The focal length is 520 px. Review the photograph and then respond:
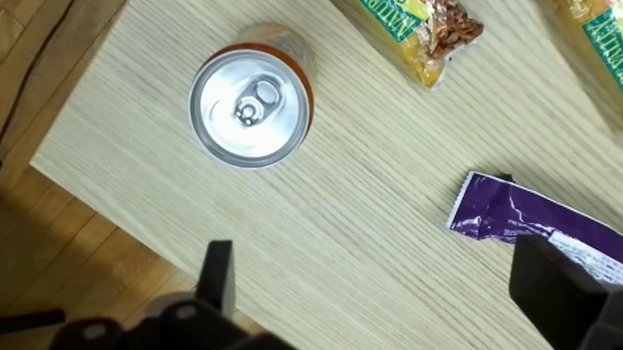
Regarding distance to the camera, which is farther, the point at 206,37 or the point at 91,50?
the point at 91,50

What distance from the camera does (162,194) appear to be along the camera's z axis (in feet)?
1.160

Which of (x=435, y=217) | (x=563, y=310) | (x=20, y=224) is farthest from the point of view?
(x=20, y=224)

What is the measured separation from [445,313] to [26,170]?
106.7cm

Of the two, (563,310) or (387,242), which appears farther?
(387,242)

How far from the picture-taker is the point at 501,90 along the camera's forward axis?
326mm

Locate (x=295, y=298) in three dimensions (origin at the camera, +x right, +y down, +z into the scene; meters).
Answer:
(-0.012, 0.091, 0.378)

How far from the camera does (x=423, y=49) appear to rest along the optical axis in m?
0.294

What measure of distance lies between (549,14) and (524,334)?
218 mm

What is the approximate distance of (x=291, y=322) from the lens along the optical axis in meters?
0.384

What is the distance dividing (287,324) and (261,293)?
32 millimetres

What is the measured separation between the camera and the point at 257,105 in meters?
0.222

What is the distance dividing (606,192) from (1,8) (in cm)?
111.4

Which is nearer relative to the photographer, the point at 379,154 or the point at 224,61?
the point at 224,61

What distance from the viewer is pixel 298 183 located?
34.9cm

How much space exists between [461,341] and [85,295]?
3.616 feet

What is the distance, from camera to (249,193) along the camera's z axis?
35.2 centimetres

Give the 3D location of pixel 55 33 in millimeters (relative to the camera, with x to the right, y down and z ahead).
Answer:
(-520, -287, 1038)

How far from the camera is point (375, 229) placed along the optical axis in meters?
0.358

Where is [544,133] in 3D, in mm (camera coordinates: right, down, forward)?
(143, -25, 334)

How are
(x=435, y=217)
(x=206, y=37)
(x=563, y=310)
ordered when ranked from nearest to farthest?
(x=563, y=310) → (x=206, y=37) → (x=435, y=217)

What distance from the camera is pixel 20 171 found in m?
1.138

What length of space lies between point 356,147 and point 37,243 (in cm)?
111.1
